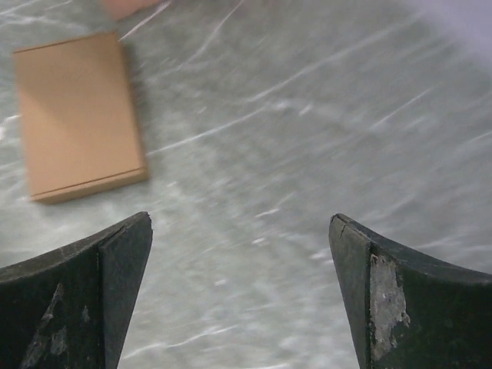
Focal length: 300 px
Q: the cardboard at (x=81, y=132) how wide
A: approximately 0.132 m
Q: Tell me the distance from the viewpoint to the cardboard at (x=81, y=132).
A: approximately 0.357 m
